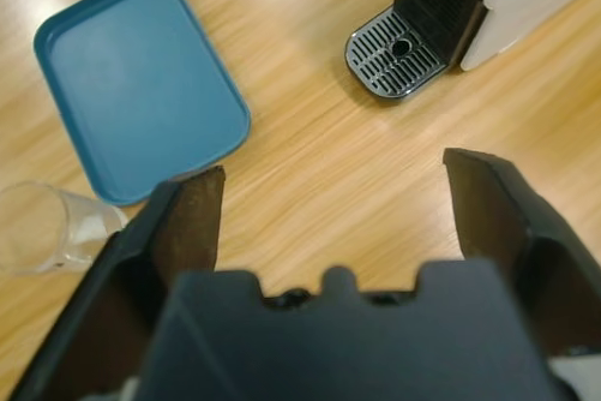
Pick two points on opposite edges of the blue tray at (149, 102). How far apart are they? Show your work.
Real size ≈ 17.1 cm
Edges: (65, 125), (212, 47)
Apparent size = √((212 - 65)² + (125 - 47)²) = 166 px
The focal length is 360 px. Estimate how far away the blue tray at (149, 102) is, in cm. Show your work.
Depth = focal length · real size / apparent size = 360 · 17.1 / 166 = 37.1 cm
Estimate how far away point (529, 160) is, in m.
0.34
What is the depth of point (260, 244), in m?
0.34
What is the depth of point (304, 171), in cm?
35.2
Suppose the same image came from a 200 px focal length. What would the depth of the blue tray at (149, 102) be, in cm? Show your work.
Depth = focal length · real size / apparent size = 200 · 17.1 / 166 = 20.6 cm
